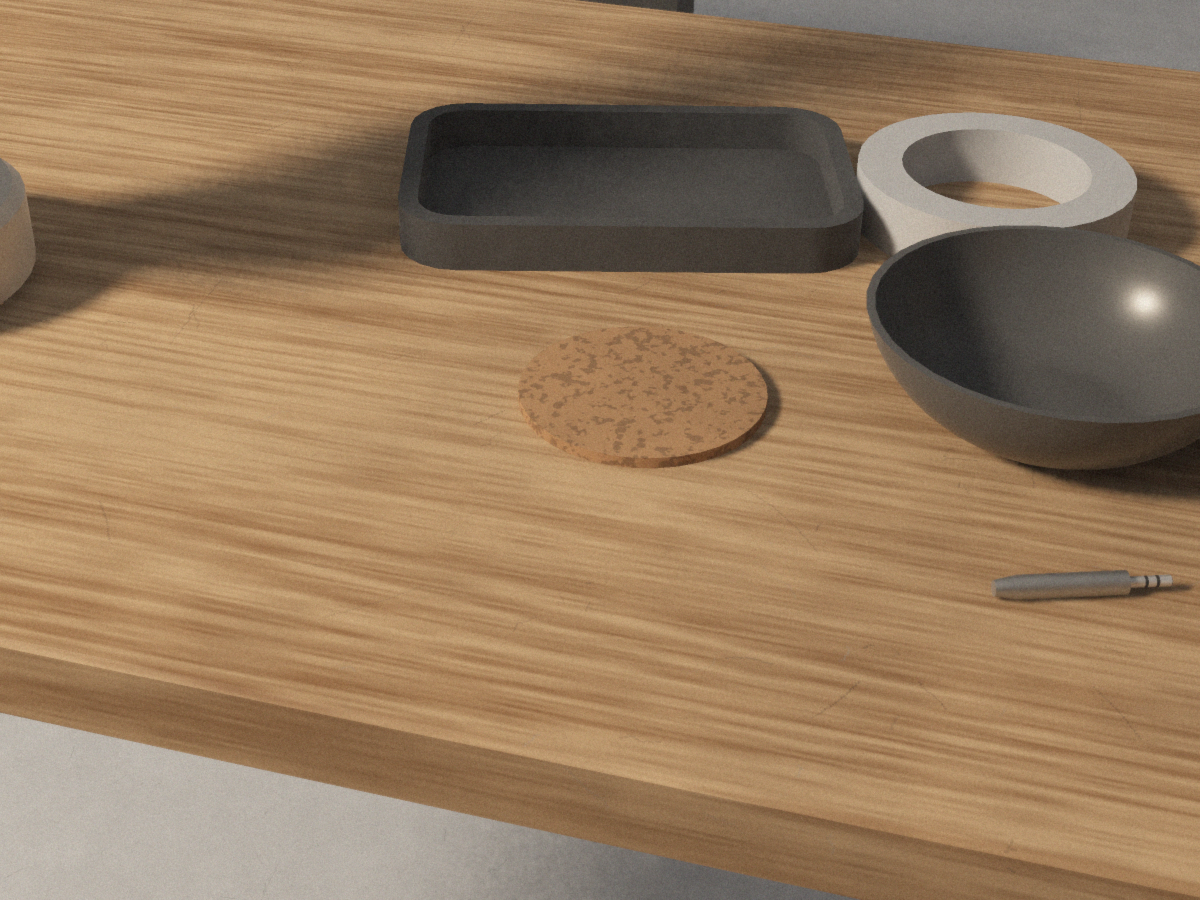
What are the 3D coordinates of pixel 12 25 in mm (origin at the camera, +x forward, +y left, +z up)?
(902, 296, 214)

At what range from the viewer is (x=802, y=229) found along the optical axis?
68.7 cm

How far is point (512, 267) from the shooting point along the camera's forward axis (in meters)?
0.69

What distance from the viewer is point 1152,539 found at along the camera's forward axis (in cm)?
55.7

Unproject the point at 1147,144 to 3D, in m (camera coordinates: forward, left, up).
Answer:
(0.807, -0.246, 0.137)

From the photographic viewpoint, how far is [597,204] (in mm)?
738

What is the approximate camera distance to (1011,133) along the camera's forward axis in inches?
29.77

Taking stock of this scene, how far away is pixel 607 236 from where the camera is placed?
687 mm

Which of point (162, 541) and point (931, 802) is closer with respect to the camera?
point (931, 802)

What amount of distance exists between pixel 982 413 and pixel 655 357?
0.13m

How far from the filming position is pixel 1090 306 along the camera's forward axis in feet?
2.11

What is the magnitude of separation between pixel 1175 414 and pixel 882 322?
0.11 m

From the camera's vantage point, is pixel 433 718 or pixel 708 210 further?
pixel 708 210

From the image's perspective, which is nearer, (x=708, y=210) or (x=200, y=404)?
(x=200, y=404)

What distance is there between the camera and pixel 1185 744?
0.48 metres

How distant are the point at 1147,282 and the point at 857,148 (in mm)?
196

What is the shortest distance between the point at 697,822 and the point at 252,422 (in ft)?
0.73
